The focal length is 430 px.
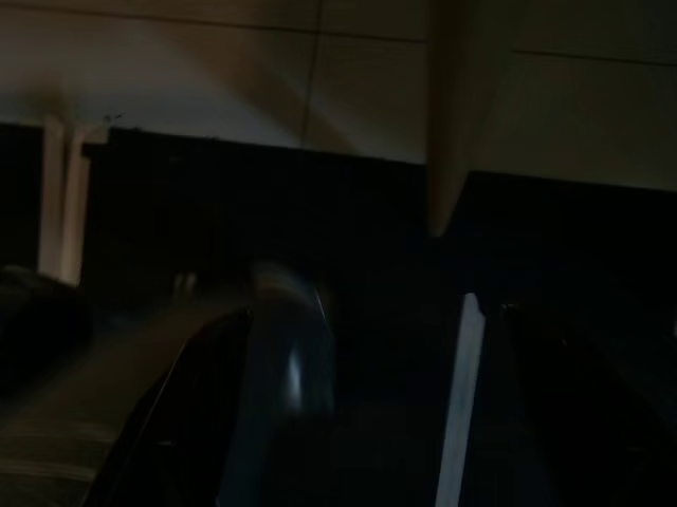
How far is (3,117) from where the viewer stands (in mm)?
600

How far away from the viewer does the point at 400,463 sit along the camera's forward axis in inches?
22.41

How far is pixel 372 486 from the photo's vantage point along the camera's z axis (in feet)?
1.875

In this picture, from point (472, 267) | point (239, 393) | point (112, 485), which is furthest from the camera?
point (472, 267)

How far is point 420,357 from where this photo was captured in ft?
1.855

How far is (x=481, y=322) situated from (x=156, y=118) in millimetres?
520

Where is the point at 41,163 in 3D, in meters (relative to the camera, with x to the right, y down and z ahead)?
(-0.421, -0.121, 0.599)

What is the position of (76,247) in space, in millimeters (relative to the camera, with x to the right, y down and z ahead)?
(-370, -1, 598)

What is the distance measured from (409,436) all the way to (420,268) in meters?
0.226

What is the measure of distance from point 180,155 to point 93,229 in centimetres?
16.2

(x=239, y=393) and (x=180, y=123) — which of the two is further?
(x=180, y=123)

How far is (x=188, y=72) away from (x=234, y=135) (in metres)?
0.109

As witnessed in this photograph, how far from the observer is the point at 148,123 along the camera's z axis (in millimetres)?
587

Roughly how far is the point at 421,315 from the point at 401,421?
14.6 cm

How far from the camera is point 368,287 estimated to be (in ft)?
1.859

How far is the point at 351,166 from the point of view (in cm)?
57.0

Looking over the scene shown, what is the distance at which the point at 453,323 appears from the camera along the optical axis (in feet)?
1.841

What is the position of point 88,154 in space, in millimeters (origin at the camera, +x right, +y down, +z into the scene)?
(-351, -131, 594)

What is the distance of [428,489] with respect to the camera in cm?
56.9

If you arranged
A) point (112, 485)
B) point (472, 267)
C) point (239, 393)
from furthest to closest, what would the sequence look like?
1. point (472, 267)
2. point (239, 393)
3. point (112, 485)

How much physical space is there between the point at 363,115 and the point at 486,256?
246 mm

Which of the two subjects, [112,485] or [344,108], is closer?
[112,485]

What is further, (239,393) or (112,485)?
(239,393)
